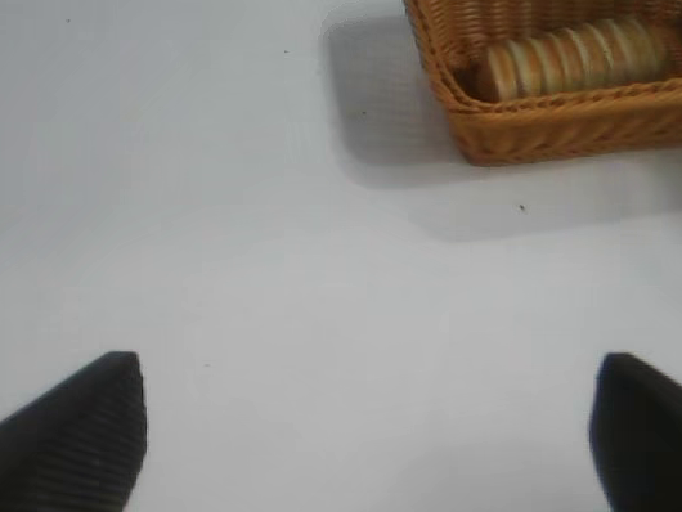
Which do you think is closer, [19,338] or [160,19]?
[19,338]

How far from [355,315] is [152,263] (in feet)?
0.429

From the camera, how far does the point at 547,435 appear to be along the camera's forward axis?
1.097 ft

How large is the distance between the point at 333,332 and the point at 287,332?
26 millimetres

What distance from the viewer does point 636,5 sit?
1.651 ft

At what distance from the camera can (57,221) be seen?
0.437 meters

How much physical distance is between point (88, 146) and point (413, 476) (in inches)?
12.50

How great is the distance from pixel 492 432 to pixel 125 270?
0.771 ft

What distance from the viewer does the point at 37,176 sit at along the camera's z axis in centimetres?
46.0

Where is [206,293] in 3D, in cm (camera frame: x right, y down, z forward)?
(-7.9, 2.2, 39.8)

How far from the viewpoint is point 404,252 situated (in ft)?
1.329

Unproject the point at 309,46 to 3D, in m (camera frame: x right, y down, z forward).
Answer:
(-0.025, -0.165, 0.527)

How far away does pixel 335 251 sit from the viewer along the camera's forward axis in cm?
40.9

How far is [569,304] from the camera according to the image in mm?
378

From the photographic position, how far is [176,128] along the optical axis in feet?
1.576

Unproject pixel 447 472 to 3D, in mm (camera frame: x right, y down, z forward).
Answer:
(52, 106, 326)

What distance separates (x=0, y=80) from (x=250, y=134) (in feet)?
0.671

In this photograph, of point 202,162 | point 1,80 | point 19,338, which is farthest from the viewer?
point 1,80

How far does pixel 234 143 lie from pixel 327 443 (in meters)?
0.227

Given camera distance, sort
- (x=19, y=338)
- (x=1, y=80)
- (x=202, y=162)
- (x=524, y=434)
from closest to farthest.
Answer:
(x=524, y=434), (x=19, y=338), (x=202, y=162), (x=1, y=80)

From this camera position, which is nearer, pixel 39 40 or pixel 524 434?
pixel 524 434

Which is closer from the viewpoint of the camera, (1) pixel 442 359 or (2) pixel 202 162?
(1) pixel 442 359

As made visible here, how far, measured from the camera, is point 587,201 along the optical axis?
0.421m
